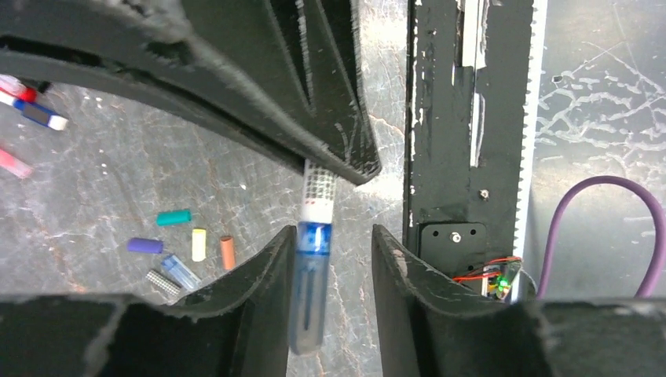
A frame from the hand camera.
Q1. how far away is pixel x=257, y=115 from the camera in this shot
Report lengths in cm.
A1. Depth: 8.8 centimeters.

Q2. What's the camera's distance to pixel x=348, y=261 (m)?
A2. I'd say 0.358 meters.

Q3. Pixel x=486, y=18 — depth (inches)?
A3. Roughly 12.5 inches.

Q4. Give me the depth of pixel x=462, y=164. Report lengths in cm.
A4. 34.3 centimeters, roughly.

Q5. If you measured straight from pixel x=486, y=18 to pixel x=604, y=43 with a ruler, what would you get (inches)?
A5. roughly 4.8 inches

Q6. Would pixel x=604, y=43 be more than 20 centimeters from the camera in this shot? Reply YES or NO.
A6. YES.

